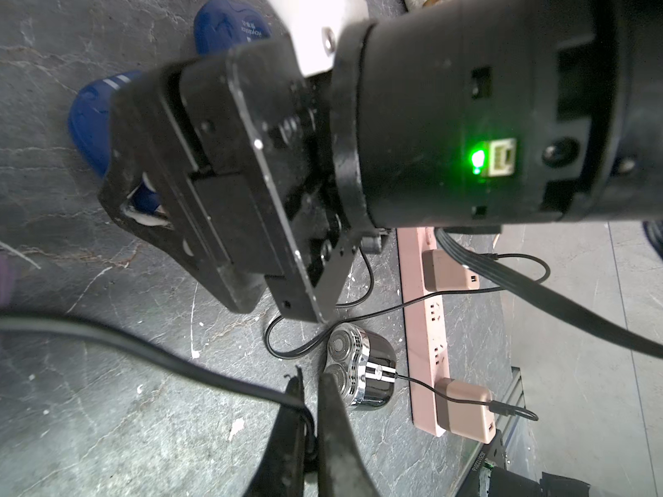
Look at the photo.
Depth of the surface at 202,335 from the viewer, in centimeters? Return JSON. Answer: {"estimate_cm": 15.6}
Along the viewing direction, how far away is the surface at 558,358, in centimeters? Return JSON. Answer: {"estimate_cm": 61.8}
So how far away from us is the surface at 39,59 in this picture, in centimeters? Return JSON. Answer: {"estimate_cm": 11.2}
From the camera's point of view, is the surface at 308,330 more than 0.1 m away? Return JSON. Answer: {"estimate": true}
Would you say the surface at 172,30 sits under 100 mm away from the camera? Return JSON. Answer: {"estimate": false}
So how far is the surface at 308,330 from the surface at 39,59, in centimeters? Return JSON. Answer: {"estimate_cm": 20.7}
